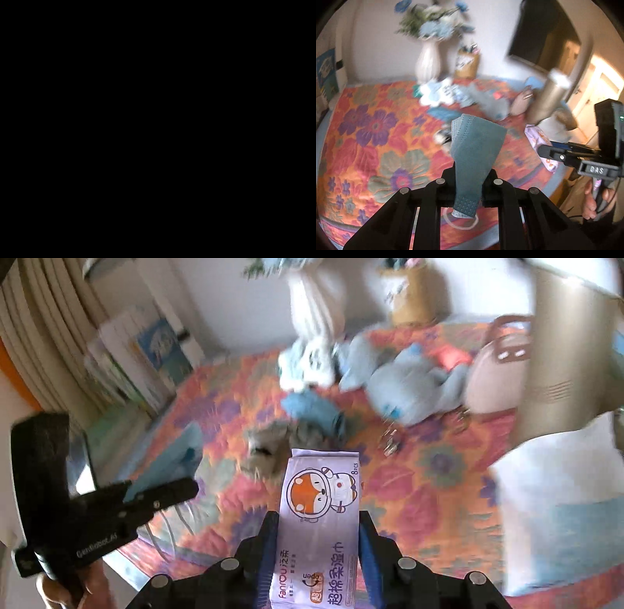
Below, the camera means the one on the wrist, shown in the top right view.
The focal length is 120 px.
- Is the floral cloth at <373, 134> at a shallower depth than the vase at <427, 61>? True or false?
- True.
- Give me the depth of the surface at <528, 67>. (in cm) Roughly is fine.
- Approx. 66 cm.
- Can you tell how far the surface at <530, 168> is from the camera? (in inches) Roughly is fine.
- Approx. 9 in.
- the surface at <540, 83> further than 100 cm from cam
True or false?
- False.
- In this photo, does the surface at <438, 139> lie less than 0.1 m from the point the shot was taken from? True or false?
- False.
